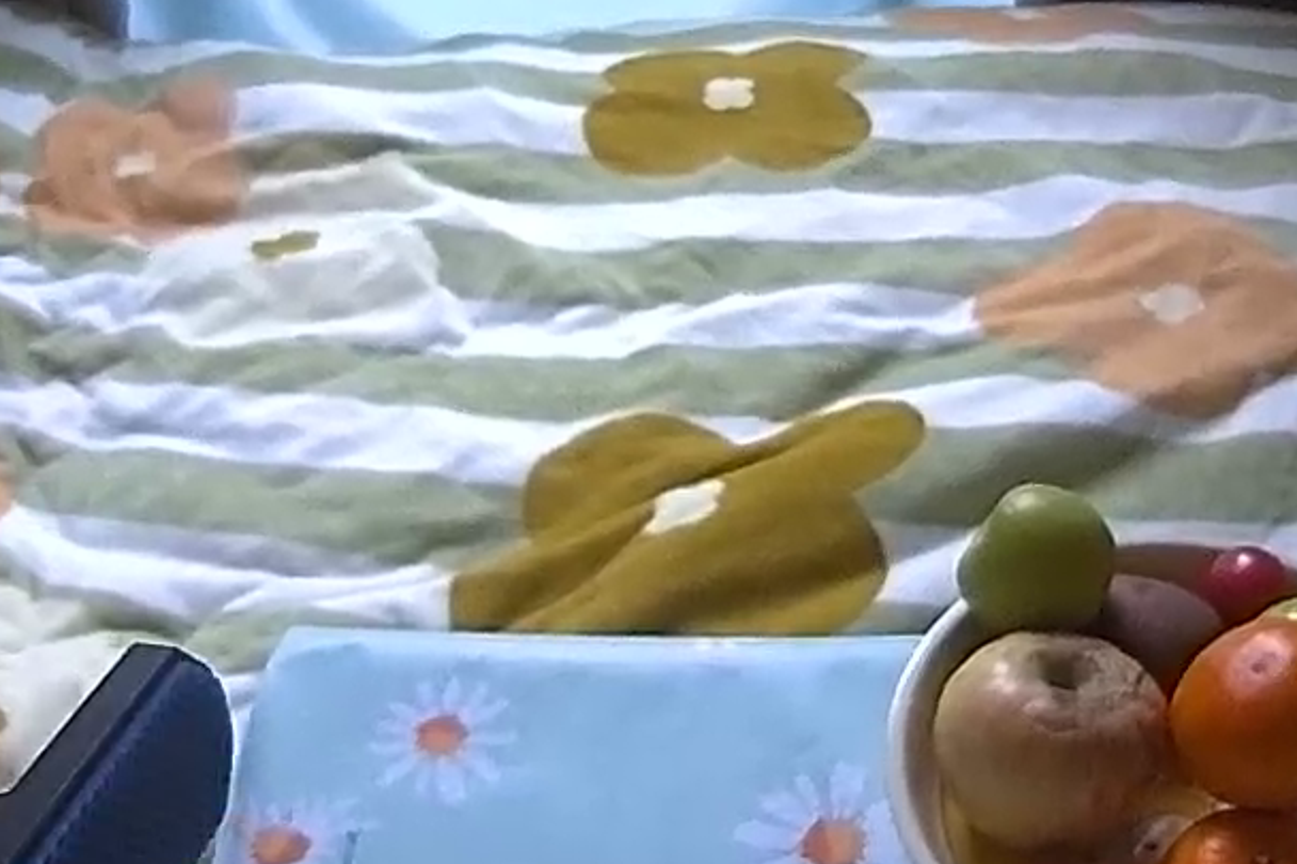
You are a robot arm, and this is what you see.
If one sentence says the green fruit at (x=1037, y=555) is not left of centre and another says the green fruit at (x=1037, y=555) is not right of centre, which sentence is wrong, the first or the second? the second
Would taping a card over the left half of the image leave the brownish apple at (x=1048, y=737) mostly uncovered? yes
